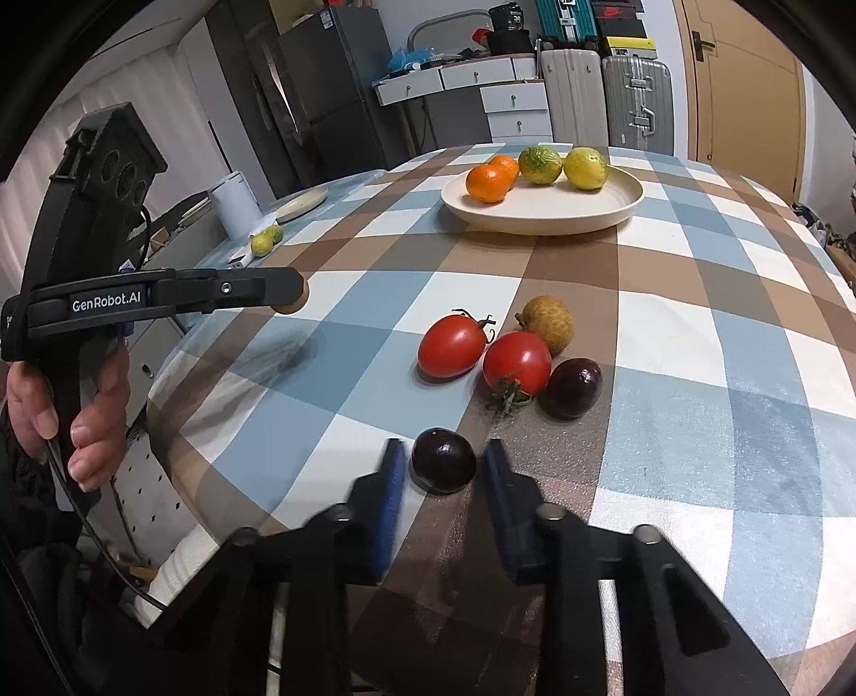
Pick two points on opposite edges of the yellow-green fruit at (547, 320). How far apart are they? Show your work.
Physical span ≈ 2.7 cm
Endpoints: (528, 301), (569, 342)
Apparent span = √((569 - 528)² + (342 - 301)²) = 58 px
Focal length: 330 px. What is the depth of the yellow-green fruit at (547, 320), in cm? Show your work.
Distance from the camera = focal length · physical span / apparent span = 330 · 2.7 / 58 = 15.4 cm
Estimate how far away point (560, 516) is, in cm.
7.5
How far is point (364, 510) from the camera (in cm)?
8.1
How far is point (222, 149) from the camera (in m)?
2.02
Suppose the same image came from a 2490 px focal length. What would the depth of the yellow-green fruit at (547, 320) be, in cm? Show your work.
Distance from the camera = focal length · physical span / apparent span = 2490 · 2.7 / 58 = 115.9 cm
